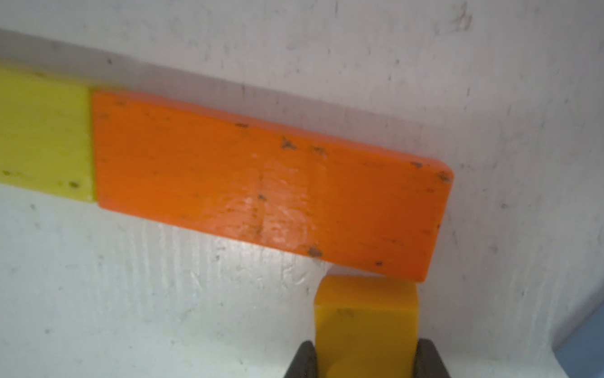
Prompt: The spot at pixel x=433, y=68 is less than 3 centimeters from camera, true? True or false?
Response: false

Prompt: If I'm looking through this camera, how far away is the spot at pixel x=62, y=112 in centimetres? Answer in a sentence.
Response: Looking through the camera, the spot at pixel x=62, y=112 is about 8.4 centimeters away.

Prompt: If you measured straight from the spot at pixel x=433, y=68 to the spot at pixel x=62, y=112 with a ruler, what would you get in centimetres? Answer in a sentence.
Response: From the spot at pixel x=433, y=68 to the spot at pixel x=62, y=112 it is 9.2 centimeters.

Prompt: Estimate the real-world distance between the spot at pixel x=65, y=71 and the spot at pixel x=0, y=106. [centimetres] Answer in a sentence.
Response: The distance separating the spot at pixel x=65, y=71 and the spot at pixel x=0, y=106 is roughly 1.6 centimeters.

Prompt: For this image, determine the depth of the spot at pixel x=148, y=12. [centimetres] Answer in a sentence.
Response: Along the camera's viewing axis, the spot at pixel x=148, y=12 is 8.2 centimeters out.

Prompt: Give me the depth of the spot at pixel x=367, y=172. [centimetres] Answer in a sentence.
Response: The distance between the lens and the spot at pixel x=367, y=172 is 7.1 centimeters.

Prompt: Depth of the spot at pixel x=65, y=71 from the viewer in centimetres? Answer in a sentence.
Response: The spot at pixel x=65, y=71 sits 9.2 centimeters from the camera.

